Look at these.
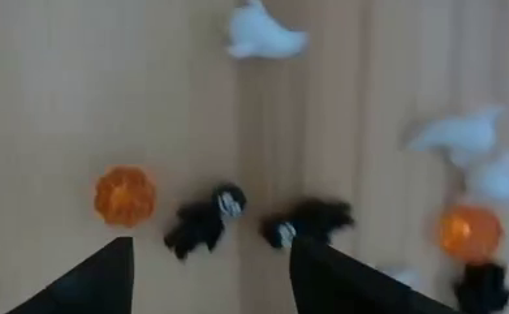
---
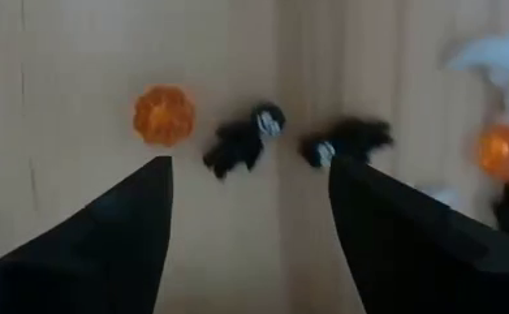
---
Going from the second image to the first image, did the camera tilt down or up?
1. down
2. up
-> 2
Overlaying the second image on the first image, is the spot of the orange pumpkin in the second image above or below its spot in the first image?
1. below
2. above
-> 2
